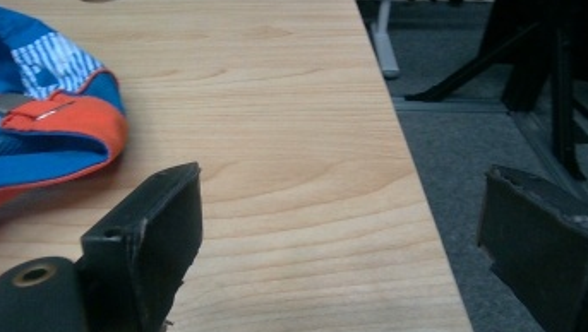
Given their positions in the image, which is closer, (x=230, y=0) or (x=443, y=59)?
(x=230, y=0)

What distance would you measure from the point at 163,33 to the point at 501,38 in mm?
1201

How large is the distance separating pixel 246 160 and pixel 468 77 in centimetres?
122.3

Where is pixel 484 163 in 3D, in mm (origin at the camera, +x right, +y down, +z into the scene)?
(553, -7, 1067)

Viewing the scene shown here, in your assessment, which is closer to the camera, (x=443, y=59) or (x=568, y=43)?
(x=568, y=43)

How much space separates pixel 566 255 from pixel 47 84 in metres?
0.235

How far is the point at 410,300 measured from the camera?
13.2 cm

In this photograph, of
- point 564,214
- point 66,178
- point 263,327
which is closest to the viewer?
point 564,214

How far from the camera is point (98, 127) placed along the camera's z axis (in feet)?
0.542

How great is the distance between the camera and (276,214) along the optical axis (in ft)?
0.533

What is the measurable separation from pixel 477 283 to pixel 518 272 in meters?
0.816

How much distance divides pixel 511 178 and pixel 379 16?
1.707 meters

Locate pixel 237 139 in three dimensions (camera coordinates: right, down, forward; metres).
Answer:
(-0.030, -0.014, 0.202)

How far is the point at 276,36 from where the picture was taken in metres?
0.300

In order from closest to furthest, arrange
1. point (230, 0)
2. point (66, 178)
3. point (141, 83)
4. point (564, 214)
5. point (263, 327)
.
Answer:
point (564, 214)
point (263, 327)
point (66, 178)
point (141, 83)
point (230, 0)

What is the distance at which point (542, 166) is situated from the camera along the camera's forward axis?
1049 millimetres

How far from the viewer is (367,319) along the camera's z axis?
5.03 inches

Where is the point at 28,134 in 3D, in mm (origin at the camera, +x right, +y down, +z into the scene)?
(-118, -14, 168)

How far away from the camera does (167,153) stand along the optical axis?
0.195 m

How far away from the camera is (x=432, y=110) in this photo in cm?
127.1

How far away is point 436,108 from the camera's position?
127.7cm

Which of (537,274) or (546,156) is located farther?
(546,156)

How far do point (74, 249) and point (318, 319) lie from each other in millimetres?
101
